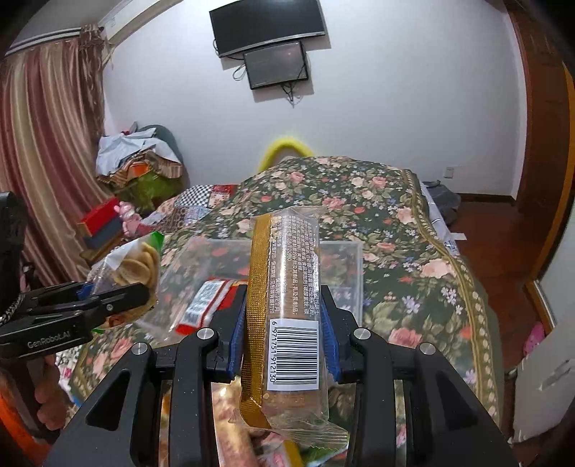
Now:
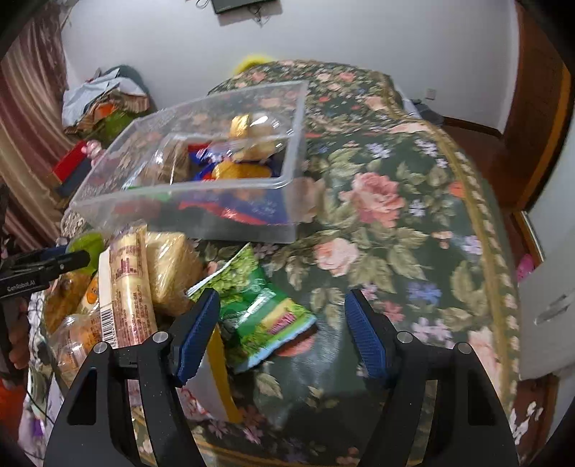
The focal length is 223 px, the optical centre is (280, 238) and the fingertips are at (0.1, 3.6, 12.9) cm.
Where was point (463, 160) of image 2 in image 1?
[477, 299]
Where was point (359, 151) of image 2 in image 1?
[397, 305]
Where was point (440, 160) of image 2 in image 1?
[458, 307]
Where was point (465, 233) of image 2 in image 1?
[466, 368]
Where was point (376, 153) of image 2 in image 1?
[409, 308]
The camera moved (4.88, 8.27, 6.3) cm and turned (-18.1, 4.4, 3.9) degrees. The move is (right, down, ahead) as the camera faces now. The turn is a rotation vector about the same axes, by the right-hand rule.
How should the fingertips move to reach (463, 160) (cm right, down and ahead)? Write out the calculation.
Same point in image 1: (477, 299)
Lens distortion: too large to triangulate
Estimated depth ≈ 17.6 cm
Right of the camera ≈ 20.5 cm
Down from the camera ≈ -8.7 cm
Offset = (right, down, depth) − fingertips = (20.5, -8.7, 17.6) − (0.1, 3.6, 12.9) = (20.4, -12.3, 4.7) cm
Between the fingers? no
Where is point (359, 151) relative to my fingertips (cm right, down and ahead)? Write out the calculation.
Same point in image 1: (397, 305)
Lens distortion: too large to triangulate
Estimated depth ≈ 20.5 cm
Right of the camera ≈ 8.1 cm
Down from the camera ≈ -8.9 cm
Offset = (right, down, depth) − fingertips = (8.1, -8.9, 20.5) − (0.1, 3.6, 12.9) = (8.0, -12.5, 7.6) cm
Between the fingers? no
